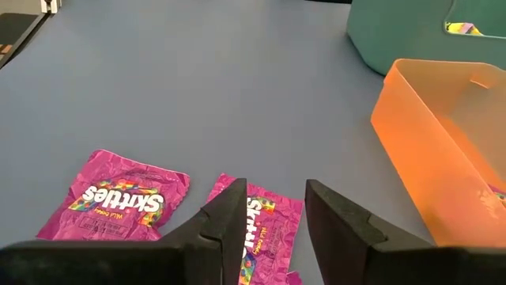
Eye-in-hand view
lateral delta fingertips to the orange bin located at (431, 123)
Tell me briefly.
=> For the orange bin: 4.9 inches to the right.
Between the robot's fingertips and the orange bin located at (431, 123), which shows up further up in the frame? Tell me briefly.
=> The orange bin located at (431, 123) is further up in the frame.
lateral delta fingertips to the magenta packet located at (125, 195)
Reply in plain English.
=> For the magenta packet located at (125, 195): 4.1 inches to the left.
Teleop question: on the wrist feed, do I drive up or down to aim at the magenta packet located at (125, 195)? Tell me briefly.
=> Looks like down.
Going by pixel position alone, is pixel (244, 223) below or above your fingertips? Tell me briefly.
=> In the camera image, pixel (244, 223) is below the fingertips.
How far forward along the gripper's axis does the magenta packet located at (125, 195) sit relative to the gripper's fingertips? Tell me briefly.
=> Roughly 2.6 inches ahead of the tips.
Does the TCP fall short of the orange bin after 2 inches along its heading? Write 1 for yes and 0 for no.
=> 1
